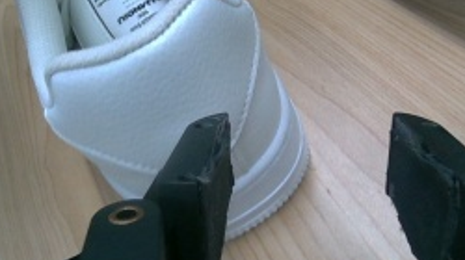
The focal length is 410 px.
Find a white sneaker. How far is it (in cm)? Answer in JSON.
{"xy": [159, 64], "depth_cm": 10.4}
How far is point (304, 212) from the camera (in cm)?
16.8
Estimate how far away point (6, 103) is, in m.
0.252
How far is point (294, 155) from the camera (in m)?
0.162
